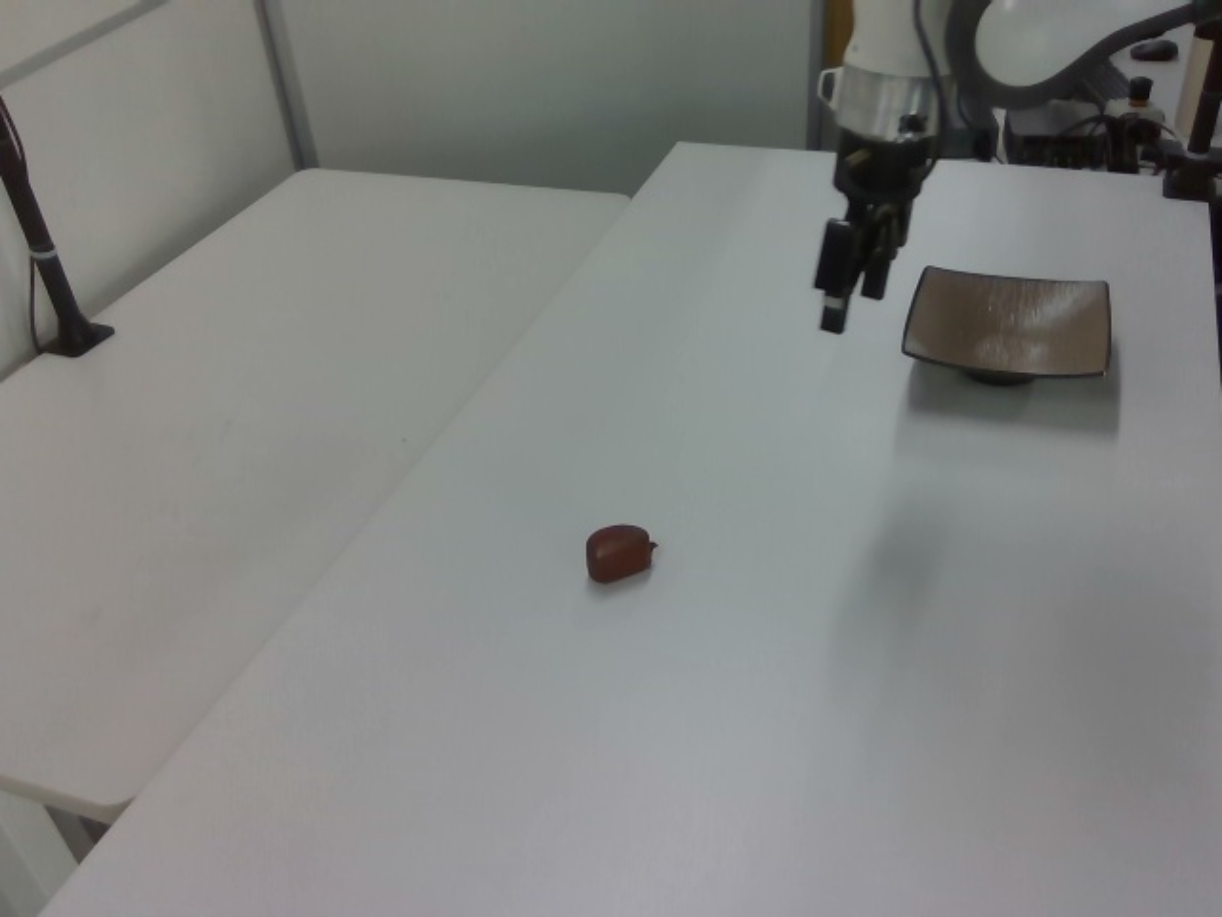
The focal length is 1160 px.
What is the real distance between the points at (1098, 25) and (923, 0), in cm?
14.3
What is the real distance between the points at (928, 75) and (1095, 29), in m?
0.148
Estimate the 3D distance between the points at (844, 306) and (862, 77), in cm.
18.9
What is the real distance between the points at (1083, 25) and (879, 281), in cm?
33.1
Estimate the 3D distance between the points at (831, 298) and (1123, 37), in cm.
30.3
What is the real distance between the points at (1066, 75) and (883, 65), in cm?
15.1
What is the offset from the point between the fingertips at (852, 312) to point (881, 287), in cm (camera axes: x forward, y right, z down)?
2.1, 3.1, -2.6
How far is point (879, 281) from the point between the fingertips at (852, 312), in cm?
4.7
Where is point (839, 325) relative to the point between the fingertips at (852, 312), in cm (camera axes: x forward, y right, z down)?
-4.3, -2.1, 1.7
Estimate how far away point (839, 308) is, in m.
0.995
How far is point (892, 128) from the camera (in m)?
0.921
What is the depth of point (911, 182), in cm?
95.8
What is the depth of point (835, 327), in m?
1.006
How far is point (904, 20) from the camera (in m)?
0.879
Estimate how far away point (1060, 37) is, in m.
0.778
